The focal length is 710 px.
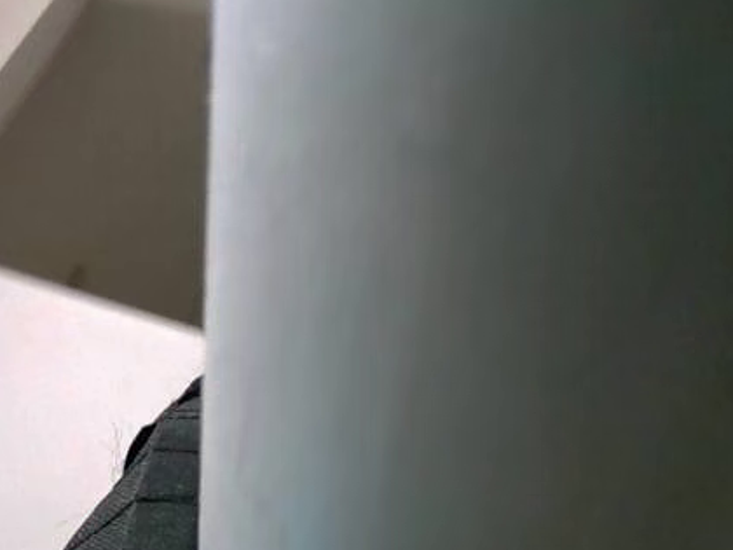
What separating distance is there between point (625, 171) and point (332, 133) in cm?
1.8

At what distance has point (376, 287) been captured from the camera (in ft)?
0.16

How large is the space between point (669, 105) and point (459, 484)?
0.093ft

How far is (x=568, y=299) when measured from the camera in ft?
0.15

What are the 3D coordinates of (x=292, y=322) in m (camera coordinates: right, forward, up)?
(-0.005, 0.051, -0.003)

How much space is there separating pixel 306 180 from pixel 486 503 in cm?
2.7

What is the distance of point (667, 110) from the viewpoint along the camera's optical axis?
4.4 centimetres

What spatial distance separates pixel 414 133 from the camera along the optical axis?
0.146ft

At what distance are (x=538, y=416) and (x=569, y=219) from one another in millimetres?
14

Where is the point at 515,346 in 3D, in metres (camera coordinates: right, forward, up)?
(0.010, 0.048, -0.005)

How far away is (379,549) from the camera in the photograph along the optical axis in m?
0.05

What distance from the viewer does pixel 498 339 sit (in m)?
0.05

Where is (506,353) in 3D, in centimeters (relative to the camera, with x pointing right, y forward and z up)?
(0.9, 4.8, -0.5)

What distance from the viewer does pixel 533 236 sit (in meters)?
0.04

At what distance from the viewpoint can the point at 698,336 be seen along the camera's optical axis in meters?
0.05

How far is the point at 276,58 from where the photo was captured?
4.8cm
